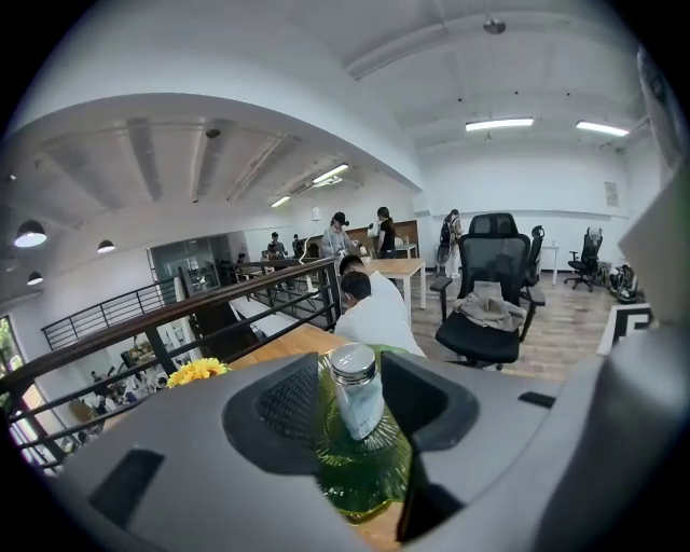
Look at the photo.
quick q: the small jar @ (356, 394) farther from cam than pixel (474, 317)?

No.

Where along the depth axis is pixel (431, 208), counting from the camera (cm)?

363.1 cm.

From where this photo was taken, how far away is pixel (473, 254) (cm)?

101.3 cm.

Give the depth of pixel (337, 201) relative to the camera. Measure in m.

5.119 m.

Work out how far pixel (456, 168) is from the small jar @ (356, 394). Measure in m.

4.594 m.

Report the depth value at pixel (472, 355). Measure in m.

0.747 m.

